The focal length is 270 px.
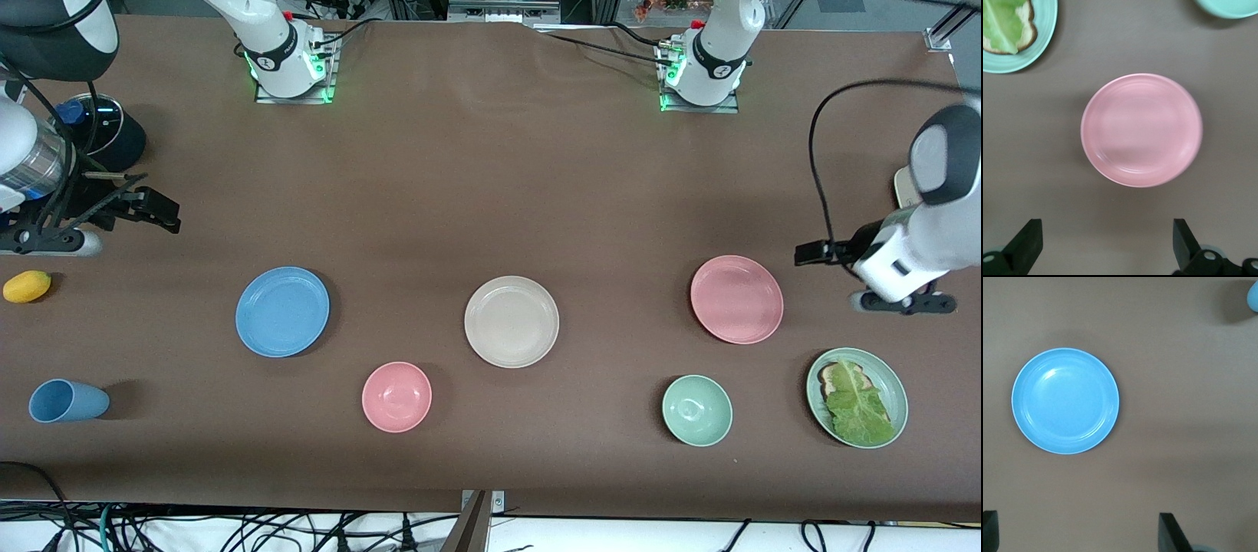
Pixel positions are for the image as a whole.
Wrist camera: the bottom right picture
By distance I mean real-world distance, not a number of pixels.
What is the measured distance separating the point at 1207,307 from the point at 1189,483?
1.141ft

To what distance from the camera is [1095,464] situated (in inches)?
21.68

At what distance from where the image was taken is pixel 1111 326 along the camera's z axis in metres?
0.51

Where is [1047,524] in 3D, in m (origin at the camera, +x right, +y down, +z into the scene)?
(-0.154, 0.234, 0.561)

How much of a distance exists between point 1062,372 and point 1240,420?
0.36 meters

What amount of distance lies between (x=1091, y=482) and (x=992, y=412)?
243 millimetres

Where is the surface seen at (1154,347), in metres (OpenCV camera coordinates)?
(0.063, -0.127, 0.526)

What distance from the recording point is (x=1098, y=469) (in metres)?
0.55

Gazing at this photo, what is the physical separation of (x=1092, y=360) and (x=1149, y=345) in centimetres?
11.2

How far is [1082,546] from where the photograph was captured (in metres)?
0.58

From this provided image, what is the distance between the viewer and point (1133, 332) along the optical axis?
0.52m

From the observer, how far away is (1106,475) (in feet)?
1.82

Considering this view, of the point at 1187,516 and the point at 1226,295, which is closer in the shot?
the point at 1226,295

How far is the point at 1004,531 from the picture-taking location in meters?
0.55

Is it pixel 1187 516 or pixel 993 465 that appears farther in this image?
pixel 1187 516

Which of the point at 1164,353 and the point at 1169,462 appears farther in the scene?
the point at 1169,462

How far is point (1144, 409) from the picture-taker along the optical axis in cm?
54.2
